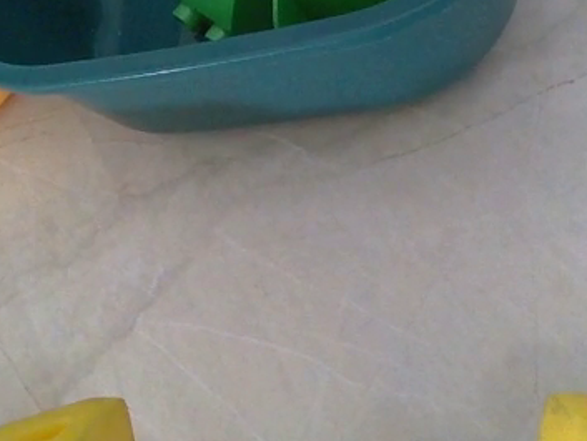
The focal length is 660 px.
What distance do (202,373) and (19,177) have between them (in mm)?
100

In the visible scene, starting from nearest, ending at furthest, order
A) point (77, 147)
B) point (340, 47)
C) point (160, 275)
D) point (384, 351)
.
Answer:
point (340, 47) < point (384, 351) < point (160, 275) < point (77, 147)

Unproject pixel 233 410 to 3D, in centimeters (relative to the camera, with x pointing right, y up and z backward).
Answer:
(-1.6, -5.2, -18.5)

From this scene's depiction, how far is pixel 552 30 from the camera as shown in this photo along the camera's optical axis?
0.179 m

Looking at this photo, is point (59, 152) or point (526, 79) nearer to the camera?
point (526, 79)

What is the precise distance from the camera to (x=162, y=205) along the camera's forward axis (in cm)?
20.8

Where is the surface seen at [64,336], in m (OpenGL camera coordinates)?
(-0.071, -0.036, -0.209)

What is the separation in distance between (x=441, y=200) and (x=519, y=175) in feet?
0.072

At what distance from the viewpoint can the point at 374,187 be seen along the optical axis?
186mm

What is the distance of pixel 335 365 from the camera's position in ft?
0.584

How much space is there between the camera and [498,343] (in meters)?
0.165

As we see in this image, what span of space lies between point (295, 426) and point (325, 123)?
3.41 inches

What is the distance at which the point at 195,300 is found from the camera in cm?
19.7

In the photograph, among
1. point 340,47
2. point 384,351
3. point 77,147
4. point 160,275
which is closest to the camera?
point 340,47

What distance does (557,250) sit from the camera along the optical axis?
166 mm

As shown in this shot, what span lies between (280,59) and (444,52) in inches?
1.76

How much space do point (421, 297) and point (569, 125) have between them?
0.201 feet

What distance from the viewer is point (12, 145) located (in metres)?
0.235

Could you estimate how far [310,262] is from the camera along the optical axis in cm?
18.7

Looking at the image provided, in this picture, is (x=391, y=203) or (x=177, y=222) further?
(x=177, y=222)

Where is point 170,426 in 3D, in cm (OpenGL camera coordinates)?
(-3.5, -5.8, -19.0)

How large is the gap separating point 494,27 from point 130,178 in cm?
12.2

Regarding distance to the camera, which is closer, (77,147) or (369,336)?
(369,336)
